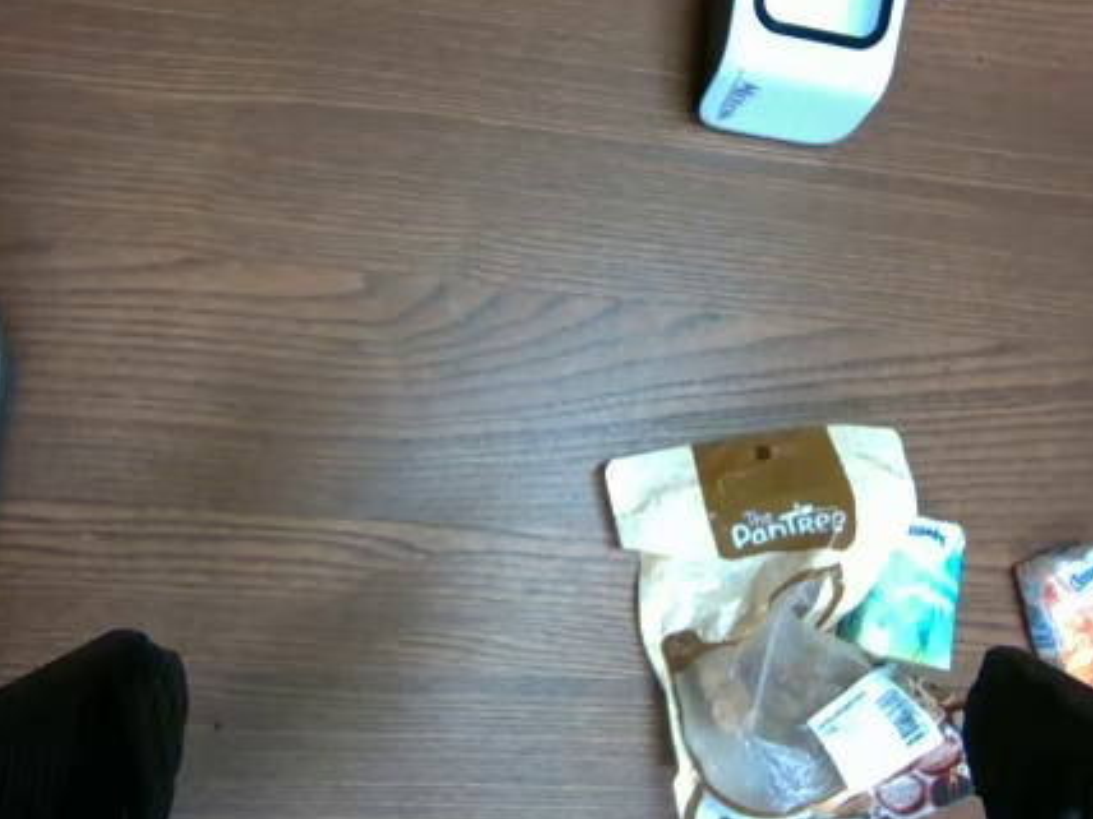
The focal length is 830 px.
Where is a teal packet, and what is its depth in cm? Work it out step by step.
Pixel: (900, 626)
Opposite edges: (892, 655), (917, 520)
Span in pixels = sqrt((917 - 892)**2 + (655 - 520)**2) = 137 px
Real span ~ 7.0 cm
Distance from the camera = focal length * real span / span in pixels = 830 * 7.0 / 137 = 42.4 cm
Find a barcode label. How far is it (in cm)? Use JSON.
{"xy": [877, 730], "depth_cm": 36.8}
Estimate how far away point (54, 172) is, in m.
0.401
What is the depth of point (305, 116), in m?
0.427
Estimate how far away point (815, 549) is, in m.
0.404
